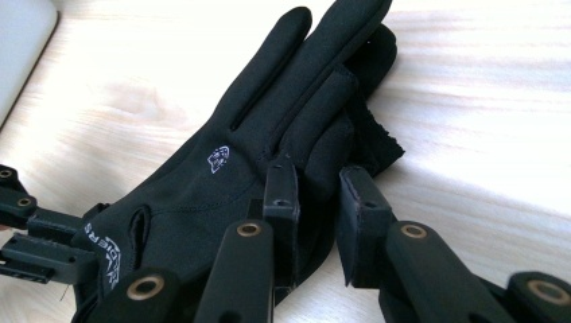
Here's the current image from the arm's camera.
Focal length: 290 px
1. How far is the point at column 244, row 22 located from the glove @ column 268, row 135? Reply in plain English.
Straight-line distance, the point at column 244, row 22 to the glove @ column 268, row 135: 131 millimeters.
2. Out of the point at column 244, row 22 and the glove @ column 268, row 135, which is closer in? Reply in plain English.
When the point at column 244, row 22 and the glove @ column 268, row 135 are compared by distance to the camera, the closer is the glove @ column 268, row 135.
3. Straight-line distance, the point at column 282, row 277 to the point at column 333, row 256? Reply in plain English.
The actual distance between the point at column 282, row 277 and the point at column 333, row 256 is close to 51 millimeters.
